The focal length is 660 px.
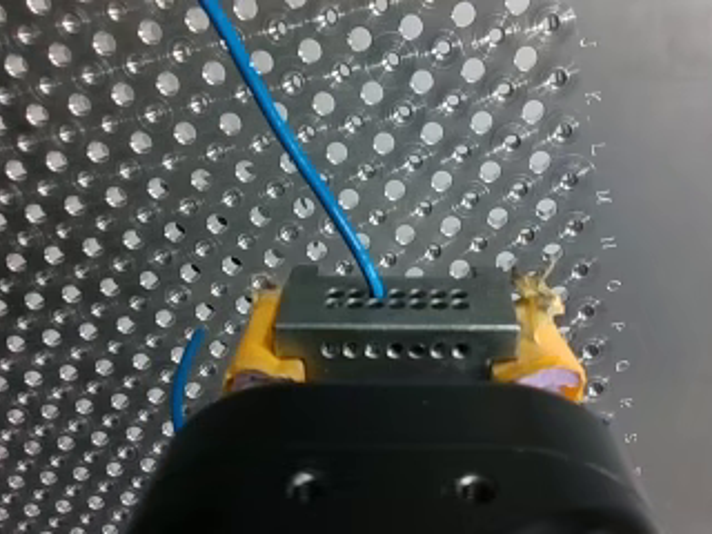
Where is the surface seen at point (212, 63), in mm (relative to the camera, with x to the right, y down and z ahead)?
(-57, -81, 271)

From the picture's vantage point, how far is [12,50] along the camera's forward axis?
281mm

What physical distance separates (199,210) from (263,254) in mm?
34

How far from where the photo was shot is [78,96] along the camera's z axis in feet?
0.94

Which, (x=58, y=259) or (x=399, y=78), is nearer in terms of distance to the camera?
(x=399, y=78)

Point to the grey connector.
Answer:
(394, 325)

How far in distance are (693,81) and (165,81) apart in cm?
20.7

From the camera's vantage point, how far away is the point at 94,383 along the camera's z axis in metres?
0.35

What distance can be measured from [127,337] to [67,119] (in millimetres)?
105

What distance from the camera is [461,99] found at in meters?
0.26

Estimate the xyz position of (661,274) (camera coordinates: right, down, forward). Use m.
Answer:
(0.130, 0.003, 0.278)

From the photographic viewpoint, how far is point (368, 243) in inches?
11.43

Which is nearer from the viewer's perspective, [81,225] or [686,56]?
[686,56]

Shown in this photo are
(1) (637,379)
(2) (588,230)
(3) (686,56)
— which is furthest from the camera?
(1) (637,379)

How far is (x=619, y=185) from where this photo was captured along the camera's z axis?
26.6cm

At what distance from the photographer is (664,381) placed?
11.70 inches

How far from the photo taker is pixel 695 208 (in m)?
0.26

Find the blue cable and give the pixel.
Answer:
(292, 143)

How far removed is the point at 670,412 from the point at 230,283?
0.698 feet
